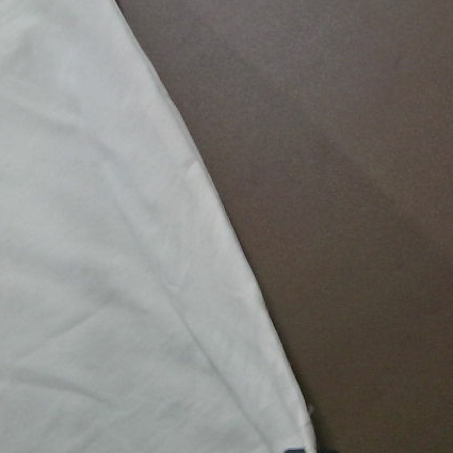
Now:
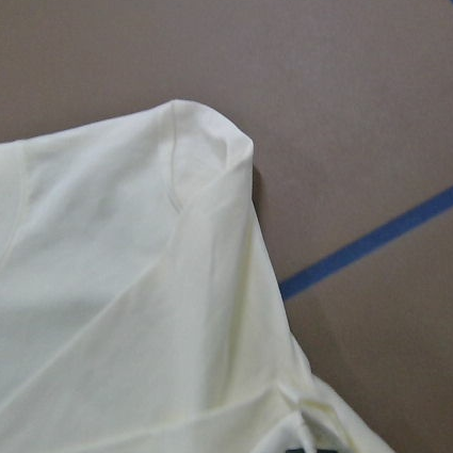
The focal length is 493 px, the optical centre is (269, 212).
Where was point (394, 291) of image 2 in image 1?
out of view
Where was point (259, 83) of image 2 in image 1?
out of view
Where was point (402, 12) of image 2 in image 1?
out of view
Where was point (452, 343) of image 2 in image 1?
out of view
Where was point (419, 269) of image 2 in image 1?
out of view
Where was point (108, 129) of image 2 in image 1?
out of view
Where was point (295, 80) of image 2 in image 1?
out of view
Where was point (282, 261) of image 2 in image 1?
out of view
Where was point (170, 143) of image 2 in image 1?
out of view
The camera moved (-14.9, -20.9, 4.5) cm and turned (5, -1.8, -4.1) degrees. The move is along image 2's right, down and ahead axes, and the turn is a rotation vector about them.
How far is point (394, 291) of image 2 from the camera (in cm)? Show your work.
Same point in image 1: out of view, so can't triangulate
Depth ≈ 26.0 cm
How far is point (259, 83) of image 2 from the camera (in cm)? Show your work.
Same point in image 1: out of view, so can't triangulate
Depth ≈ 31.3 cm
